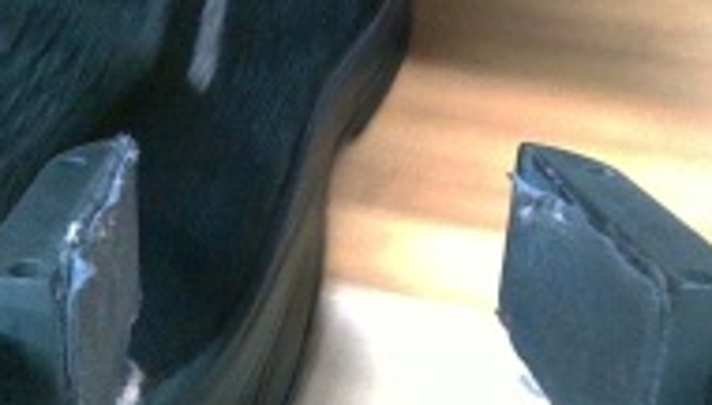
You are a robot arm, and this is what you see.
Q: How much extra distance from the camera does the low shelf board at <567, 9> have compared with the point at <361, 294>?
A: 6.3 centimeters.
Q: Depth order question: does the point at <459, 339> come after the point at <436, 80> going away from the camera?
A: No.
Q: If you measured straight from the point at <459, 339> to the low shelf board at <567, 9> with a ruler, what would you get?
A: 13.2 centimeters.
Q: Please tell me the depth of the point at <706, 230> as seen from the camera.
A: 22.4 centimeters.
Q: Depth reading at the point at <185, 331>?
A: 15.4 centimeters.
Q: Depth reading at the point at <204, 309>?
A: 15.9 centimeters.
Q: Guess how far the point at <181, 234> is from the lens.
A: 16.0 centimeters.
